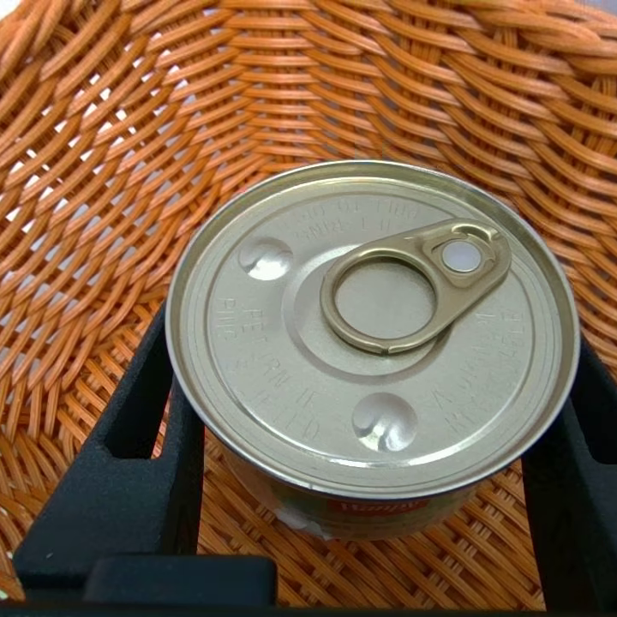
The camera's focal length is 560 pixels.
Straight-line distance, the gold pull-tab lid at (454, 249) to the can at (374, 314), in millimetres?
around 19 millimeters
Could you estimate how far the can at (374, 314) is from the camera, in millimetres?
around 91 millimeters
Tell me the distance from the camera to the gold pull-tab lid at (454, 249). Use millimetres.
around 96 millimeters
